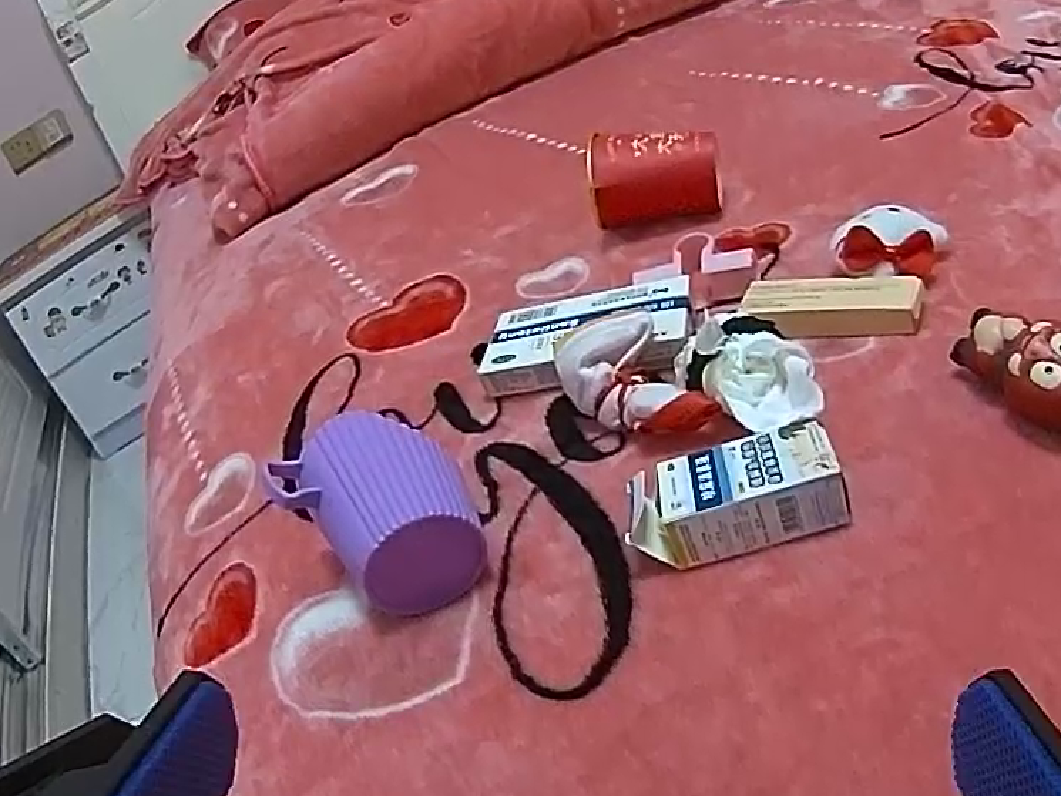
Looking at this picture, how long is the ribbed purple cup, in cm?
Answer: 9 centimeters
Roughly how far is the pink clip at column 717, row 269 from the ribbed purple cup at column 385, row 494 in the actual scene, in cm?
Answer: 22 centimeters
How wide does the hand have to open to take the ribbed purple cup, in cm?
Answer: 6 centimeters
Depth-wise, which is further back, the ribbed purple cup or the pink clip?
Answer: the pink clip
